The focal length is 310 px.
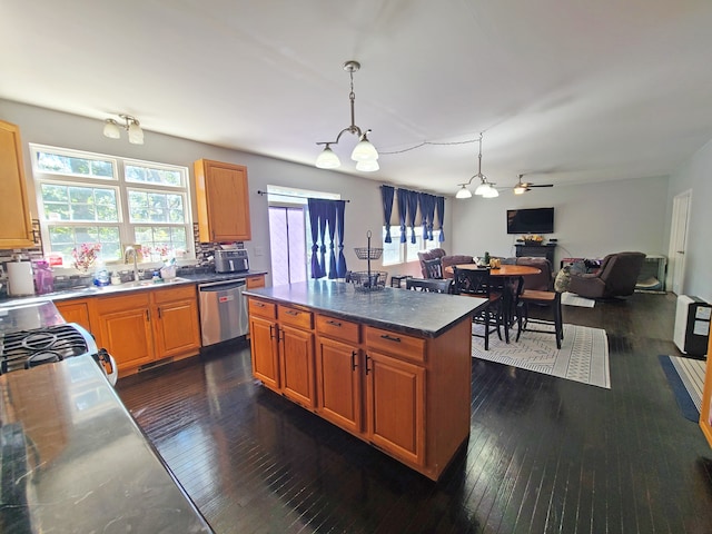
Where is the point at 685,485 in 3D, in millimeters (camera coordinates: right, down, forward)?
(1759, 1166, 1647)

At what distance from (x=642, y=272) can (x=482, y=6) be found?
7.76 m

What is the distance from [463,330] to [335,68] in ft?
6.62

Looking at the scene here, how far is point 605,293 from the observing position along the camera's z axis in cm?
580

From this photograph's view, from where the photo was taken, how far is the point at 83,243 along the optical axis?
10.5 ft

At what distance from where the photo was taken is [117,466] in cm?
61

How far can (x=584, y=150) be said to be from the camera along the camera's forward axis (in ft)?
15.2

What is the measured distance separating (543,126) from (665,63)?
1.25 meters

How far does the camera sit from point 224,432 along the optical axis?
215 centimetres

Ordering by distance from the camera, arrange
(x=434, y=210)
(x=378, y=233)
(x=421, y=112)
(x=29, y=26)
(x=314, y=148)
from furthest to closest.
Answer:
(x=434, y=210) > (x=378, y=233) > (x=314, y=148) > (x=421, y=112) > (x=29, y=26)

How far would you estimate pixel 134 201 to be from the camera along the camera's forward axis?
352 centimetres

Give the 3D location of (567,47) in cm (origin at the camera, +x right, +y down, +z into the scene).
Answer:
(138, -143, 201)

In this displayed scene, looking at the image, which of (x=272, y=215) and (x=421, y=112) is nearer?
(x=421, y=112)

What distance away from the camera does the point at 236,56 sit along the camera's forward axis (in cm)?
207

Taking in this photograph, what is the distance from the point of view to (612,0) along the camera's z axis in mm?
1614

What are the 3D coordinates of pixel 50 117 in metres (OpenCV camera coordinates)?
(-2.84, -1.39, 2.88)

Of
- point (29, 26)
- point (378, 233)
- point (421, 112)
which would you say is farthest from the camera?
point (378, 233)

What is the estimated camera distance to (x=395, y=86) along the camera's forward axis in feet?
8.20

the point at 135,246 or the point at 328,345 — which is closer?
the point at 328,345

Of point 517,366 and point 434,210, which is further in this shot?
point 434,210

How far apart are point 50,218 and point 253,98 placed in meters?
2.30

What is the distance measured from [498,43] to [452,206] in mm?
8168

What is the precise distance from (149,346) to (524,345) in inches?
161
